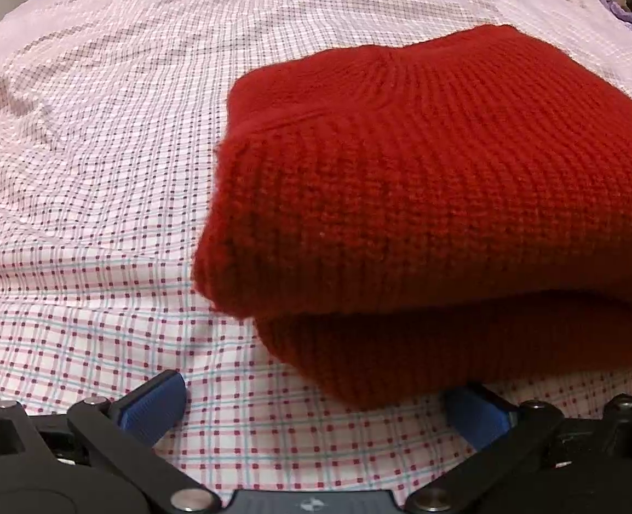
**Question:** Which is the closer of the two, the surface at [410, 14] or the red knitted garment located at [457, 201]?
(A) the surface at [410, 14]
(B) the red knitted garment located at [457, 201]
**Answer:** B

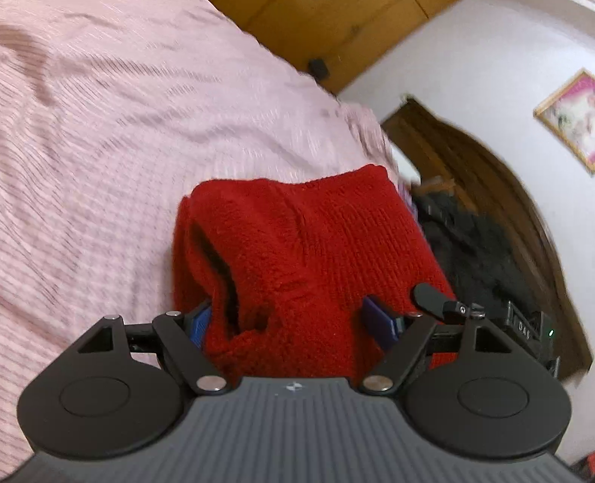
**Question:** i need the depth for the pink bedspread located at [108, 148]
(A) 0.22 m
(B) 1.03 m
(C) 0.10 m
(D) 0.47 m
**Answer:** A

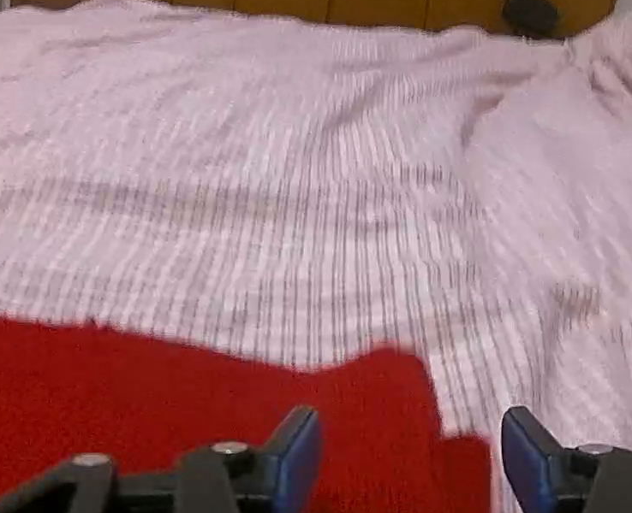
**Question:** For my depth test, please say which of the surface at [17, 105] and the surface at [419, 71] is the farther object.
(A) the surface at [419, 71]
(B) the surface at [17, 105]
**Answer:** A

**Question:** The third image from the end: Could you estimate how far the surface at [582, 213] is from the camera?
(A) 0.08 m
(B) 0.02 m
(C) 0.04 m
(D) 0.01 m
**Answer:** A

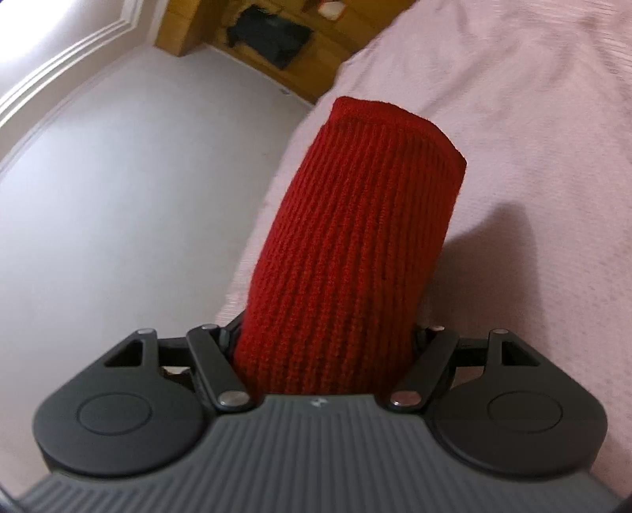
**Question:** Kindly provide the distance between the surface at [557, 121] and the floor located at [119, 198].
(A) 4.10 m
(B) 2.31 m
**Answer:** B

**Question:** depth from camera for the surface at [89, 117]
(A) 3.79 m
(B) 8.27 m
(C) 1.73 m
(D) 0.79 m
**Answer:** C

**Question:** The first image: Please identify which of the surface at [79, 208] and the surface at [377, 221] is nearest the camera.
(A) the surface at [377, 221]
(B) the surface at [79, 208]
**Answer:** A

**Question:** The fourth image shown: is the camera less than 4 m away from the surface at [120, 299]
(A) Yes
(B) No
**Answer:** A

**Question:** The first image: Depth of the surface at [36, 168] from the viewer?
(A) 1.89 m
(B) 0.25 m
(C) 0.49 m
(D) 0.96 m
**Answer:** B

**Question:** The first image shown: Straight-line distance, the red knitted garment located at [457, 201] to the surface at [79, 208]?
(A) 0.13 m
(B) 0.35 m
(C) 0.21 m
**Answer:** C

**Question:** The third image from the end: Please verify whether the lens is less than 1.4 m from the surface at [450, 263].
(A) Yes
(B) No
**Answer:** A

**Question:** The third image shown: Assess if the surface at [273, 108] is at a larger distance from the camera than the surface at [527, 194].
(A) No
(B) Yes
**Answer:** B

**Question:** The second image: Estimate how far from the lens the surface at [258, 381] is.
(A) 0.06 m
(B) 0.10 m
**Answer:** A

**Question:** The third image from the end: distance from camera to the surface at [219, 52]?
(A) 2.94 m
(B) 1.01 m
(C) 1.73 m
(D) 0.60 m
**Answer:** D

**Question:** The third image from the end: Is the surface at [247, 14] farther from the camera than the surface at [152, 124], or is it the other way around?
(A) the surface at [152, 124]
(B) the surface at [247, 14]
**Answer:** B

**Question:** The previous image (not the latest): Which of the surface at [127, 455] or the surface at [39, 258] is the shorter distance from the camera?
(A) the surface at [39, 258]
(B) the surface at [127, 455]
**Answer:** B

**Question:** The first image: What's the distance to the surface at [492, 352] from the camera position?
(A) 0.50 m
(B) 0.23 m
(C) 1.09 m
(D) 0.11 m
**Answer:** D

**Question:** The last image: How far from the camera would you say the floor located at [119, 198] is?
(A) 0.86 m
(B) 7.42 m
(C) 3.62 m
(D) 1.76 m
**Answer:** D

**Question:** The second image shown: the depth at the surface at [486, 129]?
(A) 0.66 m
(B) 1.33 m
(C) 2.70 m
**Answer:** B

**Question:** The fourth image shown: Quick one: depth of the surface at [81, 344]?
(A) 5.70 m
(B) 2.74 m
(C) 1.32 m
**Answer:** C

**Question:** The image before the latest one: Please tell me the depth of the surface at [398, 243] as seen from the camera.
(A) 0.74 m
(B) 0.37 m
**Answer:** B

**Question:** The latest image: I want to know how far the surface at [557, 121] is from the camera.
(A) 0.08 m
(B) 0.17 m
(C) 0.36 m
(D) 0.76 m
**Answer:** B

